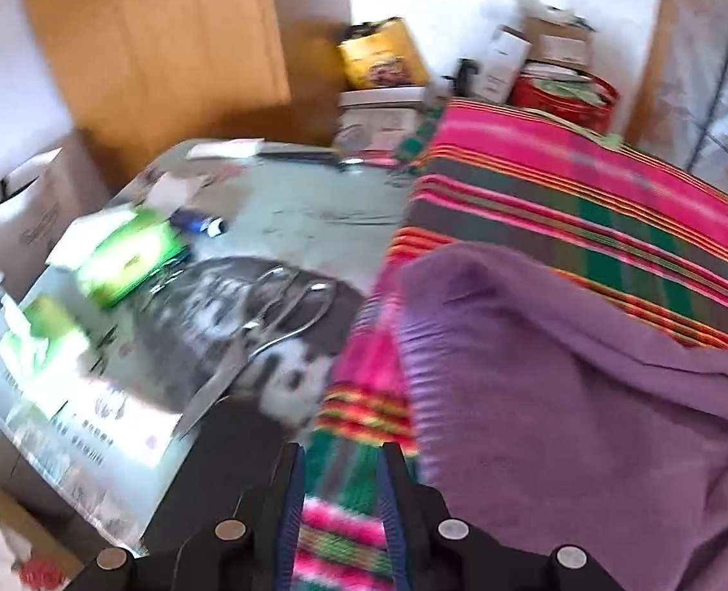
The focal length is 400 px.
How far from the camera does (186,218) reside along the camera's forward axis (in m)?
0.513

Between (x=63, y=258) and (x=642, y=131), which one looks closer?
(x=63, y=258)

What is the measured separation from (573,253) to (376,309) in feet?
0.547

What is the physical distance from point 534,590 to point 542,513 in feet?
0.379

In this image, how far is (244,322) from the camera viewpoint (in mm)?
401

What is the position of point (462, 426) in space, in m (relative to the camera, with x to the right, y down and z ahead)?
(0.050, 0.063, 0.183)

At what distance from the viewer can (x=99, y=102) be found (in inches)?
36.22

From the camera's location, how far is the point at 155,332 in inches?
15.83

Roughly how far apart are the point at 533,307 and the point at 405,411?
3.55 inches

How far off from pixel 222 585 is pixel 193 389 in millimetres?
331

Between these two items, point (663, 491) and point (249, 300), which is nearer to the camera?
point (663, 491)

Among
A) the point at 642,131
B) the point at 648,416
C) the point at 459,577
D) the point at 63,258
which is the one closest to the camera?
the point at 459,577

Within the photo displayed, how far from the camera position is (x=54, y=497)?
602 millimetres

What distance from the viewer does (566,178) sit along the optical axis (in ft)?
1.146

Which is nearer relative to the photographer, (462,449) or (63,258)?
(462,449)

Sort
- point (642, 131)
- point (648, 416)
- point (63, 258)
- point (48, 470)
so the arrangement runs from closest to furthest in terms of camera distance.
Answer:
point (648, 416)
point (48, 470)
point (63, 258)
point (642, 131)

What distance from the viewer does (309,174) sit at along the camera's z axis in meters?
0.572

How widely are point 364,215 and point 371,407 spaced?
335 millimetres

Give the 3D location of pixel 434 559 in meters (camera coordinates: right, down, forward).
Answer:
(0.016, 0.055, 0.068)

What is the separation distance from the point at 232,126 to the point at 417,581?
1067mm

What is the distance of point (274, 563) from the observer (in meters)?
0.065

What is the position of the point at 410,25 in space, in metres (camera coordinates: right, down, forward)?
(0.166, -0.905, 1.079)

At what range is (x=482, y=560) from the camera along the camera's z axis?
63 millimetres
